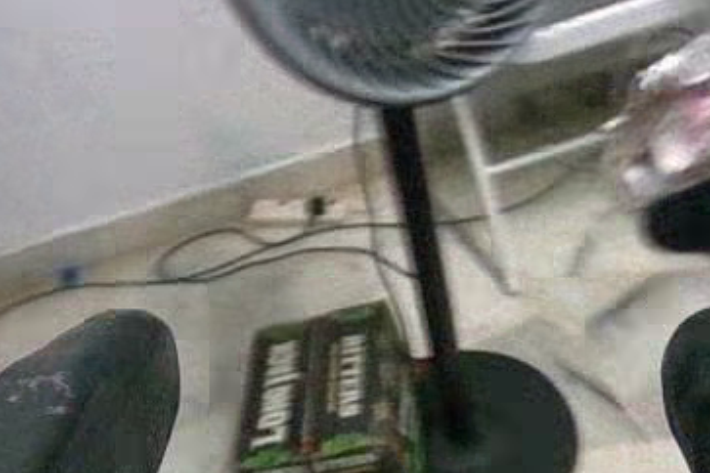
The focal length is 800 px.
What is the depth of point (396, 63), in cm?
55.0
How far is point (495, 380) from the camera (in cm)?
104.3
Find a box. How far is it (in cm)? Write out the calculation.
Location: (329, 454)
Opposite edges: (241, 432), (417, 406)
Size in the image = √((417 - 241)² + (432 - 406)²) = 178 px
True size ≈ 21.0 cm
Distance from the camera = focal length × true size / size in the image = 800 × 21.0 / 178 = 94.4 cm
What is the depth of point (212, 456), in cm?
106.8
